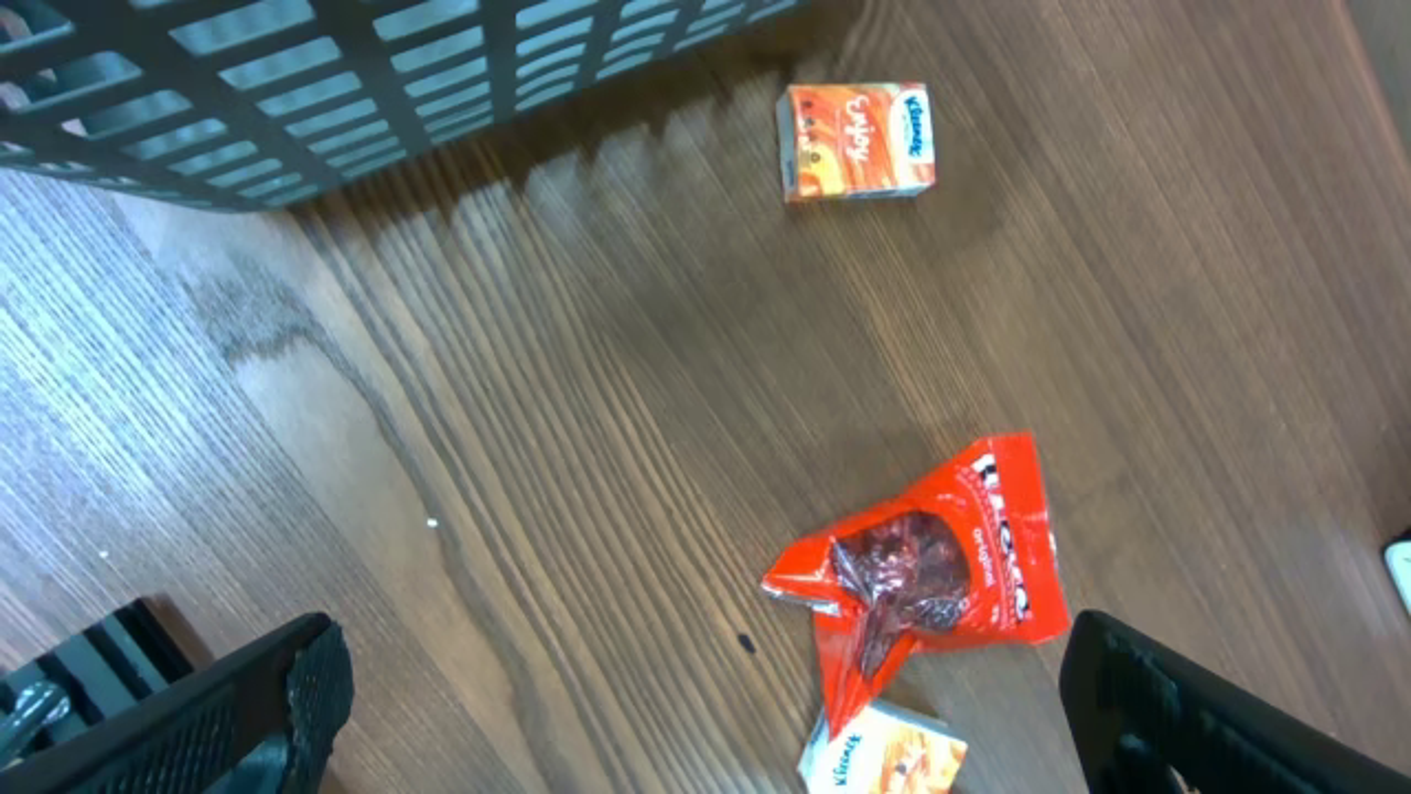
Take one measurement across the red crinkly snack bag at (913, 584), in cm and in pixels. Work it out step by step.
Real size ≈ 13.6 cm
Opposite edges: (816, 629), (1047, 525)
Size in pixels = √((1047 − 816)² + (629 − 525)²) = 253 px
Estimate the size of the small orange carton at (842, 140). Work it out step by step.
Real size ≈ 7.6 cm
Opposite edges: (782, 143), (931, 138)
Size in pixels = √((931 − 782)² + (143 − 138)²) = 149 px
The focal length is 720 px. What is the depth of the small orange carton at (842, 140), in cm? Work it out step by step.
Distance from the camera = focal length × real size / size in pixels = 720 × 7.6 / 149 = 36.7 cm
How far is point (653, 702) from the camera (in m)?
0.359
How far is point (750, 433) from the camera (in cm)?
36.7
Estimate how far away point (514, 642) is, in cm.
34.5
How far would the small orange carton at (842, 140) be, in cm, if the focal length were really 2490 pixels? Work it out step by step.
Distance from the camera = focal length × real size / size in pixels = 2490 × 7.6 / 149 = 127.0 cm
